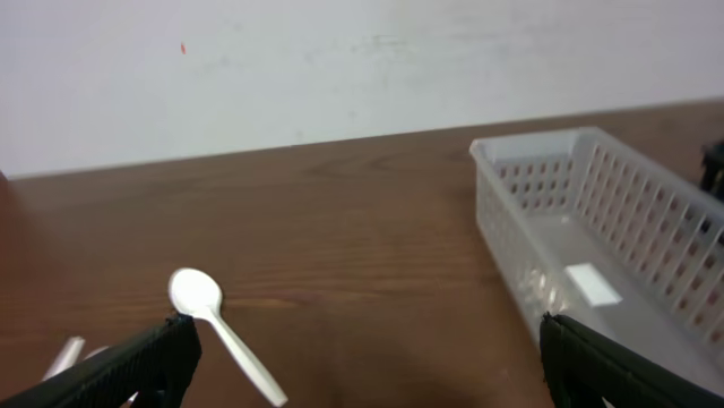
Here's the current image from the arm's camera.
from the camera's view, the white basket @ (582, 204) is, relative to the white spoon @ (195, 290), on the right.
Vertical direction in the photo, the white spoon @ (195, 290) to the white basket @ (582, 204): up.
